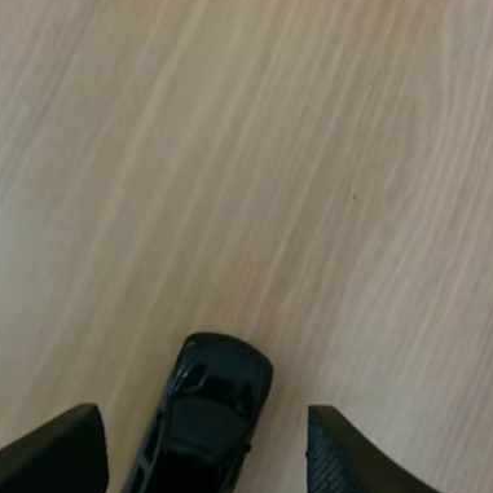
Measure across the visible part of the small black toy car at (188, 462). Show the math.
Actual span ≈ 2.7 cm
Edges: (142, 443), (236, 483)
Span in pixels = √((236 - 142)² + (483 - 443)²) = 102 px
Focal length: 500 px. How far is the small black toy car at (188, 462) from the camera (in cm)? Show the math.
Distance = focal length · actual span / span in pixels = 500 · 2.7 / 102 = 13.2 cm
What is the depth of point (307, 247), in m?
0.156
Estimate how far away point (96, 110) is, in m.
0.151
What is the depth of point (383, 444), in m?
0.155
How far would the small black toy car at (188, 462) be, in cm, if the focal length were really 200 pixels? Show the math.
Distance = focal length · actual span / span in pixels = 200 · 2.7 / 102 = 5.3 cm
